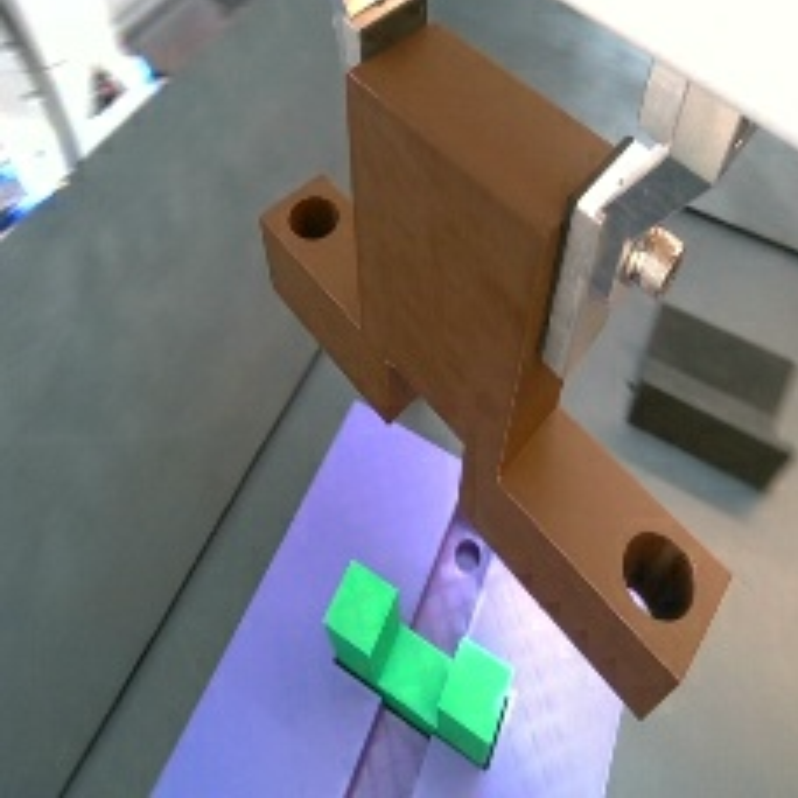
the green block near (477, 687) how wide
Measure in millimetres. 29 mm
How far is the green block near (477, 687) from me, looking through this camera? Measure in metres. 0.281 m
